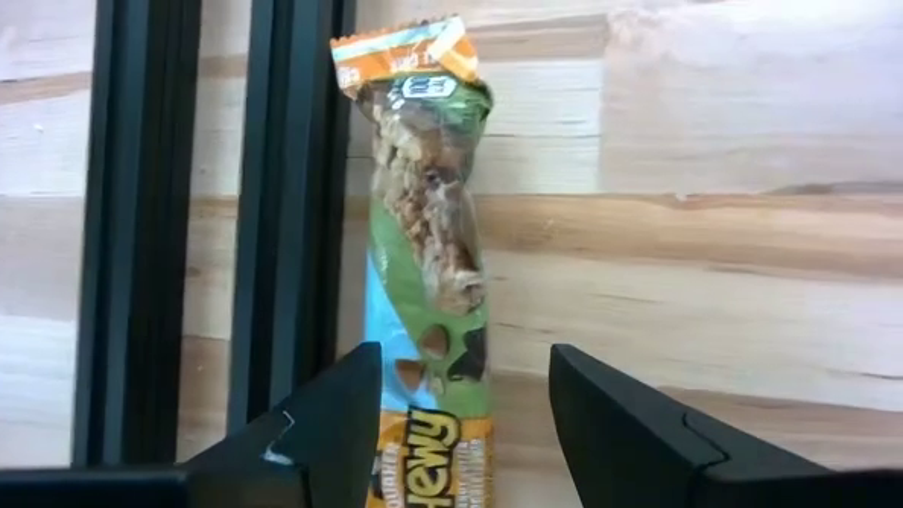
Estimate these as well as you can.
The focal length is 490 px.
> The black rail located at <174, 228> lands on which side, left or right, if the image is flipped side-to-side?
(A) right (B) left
A
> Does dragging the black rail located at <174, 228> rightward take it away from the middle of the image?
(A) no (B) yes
A
